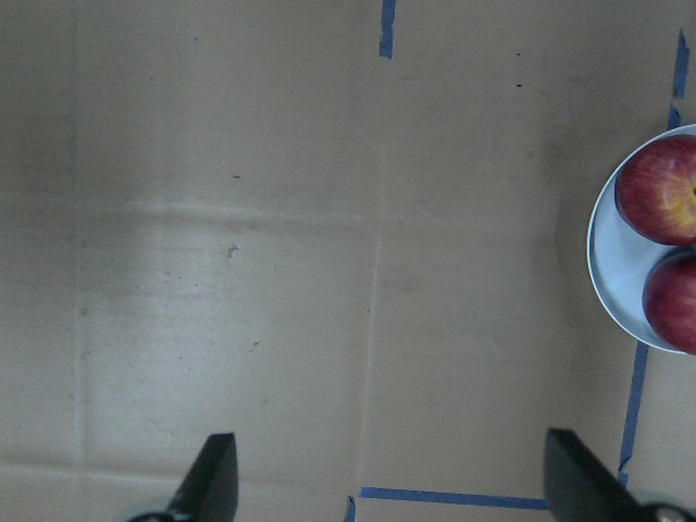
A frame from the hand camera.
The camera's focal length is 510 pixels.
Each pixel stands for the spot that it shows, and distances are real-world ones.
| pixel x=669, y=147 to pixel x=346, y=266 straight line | 25.1 cm. |
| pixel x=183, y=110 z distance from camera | 40.8 cm. |
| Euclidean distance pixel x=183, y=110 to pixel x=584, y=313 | 37.3 cm. |
